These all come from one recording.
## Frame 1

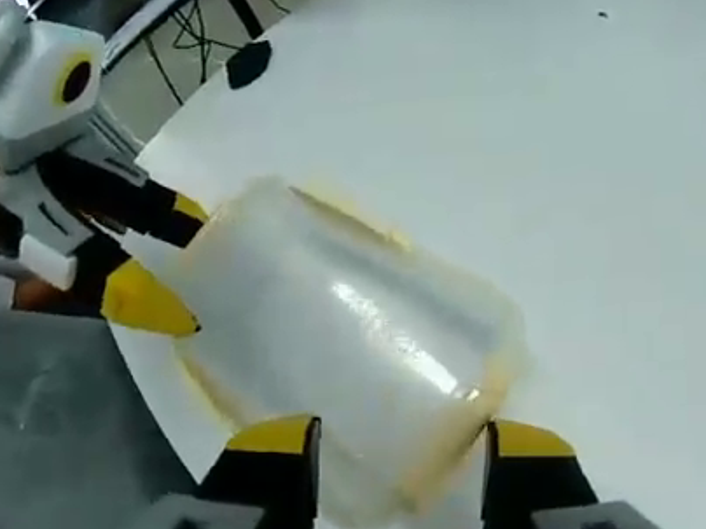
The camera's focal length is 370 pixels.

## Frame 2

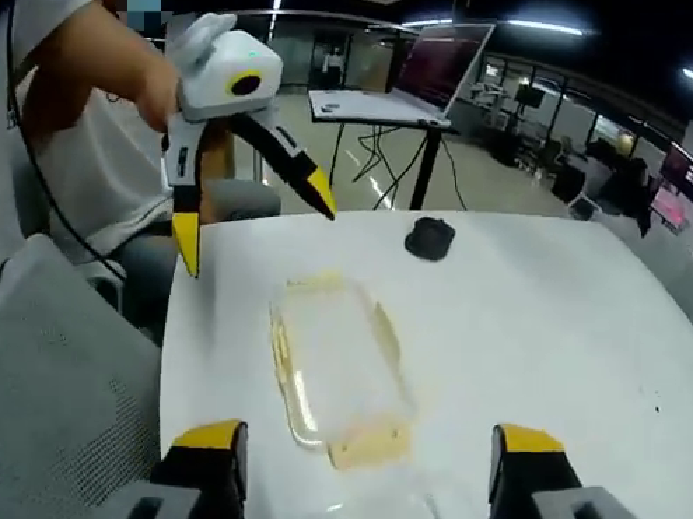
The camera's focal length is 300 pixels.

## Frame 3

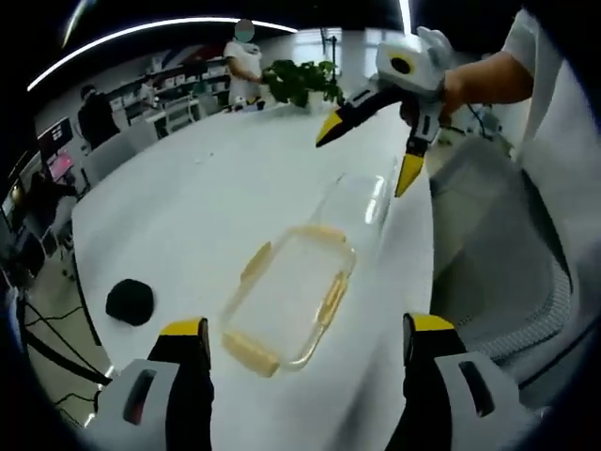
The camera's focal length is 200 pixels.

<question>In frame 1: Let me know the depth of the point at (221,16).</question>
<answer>273.5cm</answer>
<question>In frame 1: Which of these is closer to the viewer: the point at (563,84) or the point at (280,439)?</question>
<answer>the point at (280,439)</answer>
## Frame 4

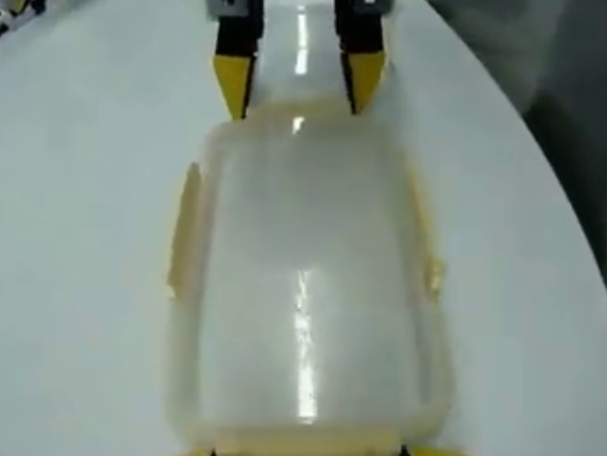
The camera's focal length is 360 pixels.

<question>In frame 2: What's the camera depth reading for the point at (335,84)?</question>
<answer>476.6cm</answer>
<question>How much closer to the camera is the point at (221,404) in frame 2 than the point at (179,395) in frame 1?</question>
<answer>4.7cm</answer>
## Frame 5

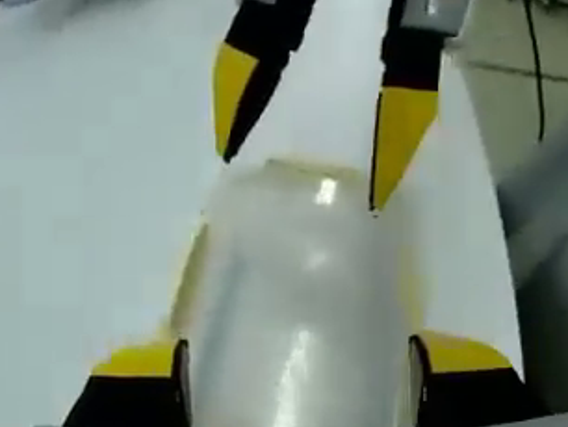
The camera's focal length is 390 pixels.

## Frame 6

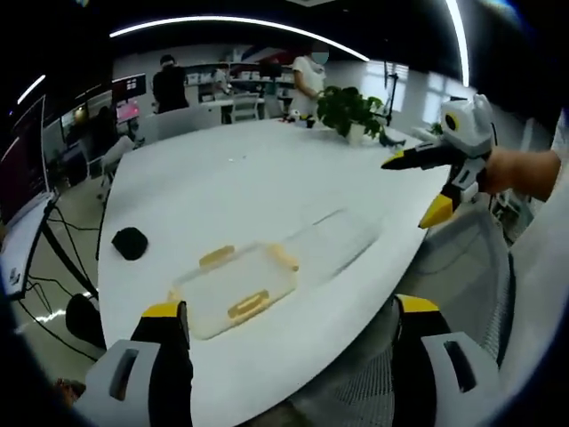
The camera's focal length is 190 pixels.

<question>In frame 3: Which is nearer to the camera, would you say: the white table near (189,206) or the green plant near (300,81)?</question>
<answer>the white table</answer>
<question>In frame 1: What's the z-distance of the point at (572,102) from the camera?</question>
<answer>24.0cm</answer>
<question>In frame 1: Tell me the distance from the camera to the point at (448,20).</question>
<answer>35.5cm</answer>
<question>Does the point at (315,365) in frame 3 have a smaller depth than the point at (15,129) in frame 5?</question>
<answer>yes</answer>
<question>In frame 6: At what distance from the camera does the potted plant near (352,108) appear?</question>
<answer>76.8cm</answer>
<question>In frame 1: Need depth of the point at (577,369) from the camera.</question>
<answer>16.4cm</answer>
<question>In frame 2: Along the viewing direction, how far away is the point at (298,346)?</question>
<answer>26.7cm</answer>
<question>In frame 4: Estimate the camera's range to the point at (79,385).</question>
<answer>12.8cm</answer>
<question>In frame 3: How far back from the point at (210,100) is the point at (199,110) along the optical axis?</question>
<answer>32.2cm</answer>
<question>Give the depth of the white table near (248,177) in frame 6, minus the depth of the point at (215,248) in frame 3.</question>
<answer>24.6cm</answer>
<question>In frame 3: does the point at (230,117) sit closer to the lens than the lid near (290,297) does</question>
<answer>no</answer>
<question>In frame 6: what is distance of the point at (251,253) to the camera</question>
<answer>31.0cm</answer>
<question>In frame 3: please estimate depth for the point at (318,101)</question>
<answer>79.3cm</answer>
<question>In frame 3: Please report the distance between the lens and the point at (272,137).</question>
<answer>60.1cm</answer>
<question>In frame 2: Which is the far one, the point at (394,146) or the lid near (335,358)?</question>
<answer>the point at (394,146)</answer>
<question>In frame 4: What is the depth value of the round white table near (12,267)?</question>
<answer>16.9cm</answer>
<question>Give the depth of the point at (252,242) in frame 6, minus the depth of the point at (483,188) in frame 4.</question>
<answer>14.4cm</answer>
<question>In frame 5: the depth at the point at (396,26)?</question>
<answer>12.7cm</answer>
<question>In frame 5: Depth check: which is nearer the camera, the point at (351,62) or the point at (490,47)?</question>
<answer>the point at (351,62)</answer>
